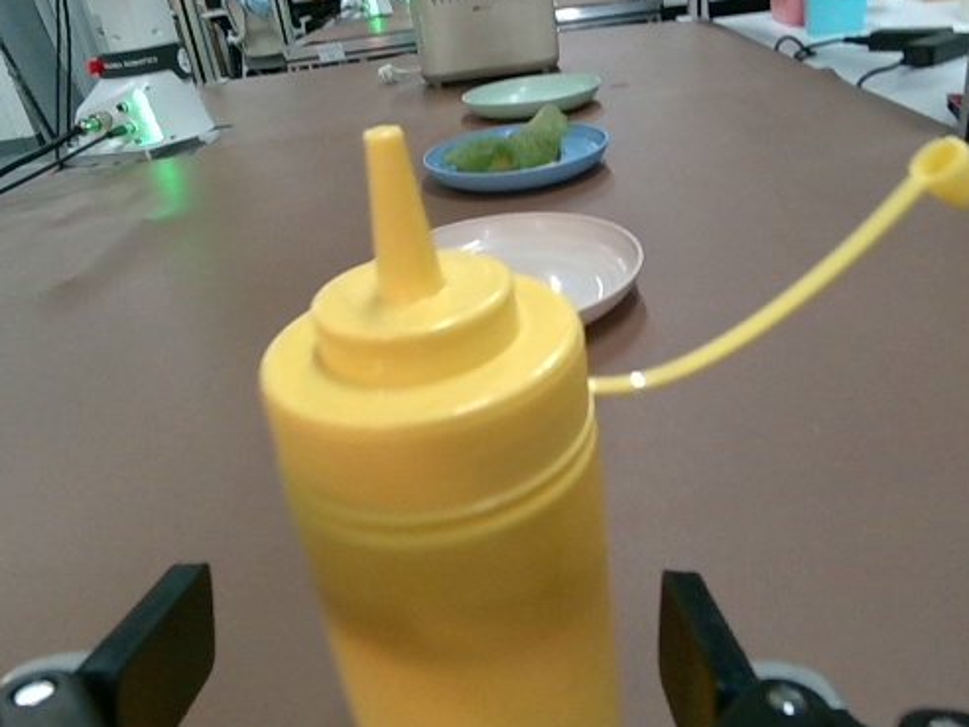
what depth is the plate near [587, 257] at
Answer in millimeters. A rough figure will do.
Answer: ~560 millimeters.
how much do we translate the arm in the plane perpendicular to the gripper's axis to target the plate near [587, 257]
Answer in millimeters. A rough figure will do.
Answer: 84 millimeters right, 51 millimeters up.
How big is the gap between the gripper tips and the bottle near [430, 404], in millimeters? A rough figure will do.
Answer: ~62 millimeters.
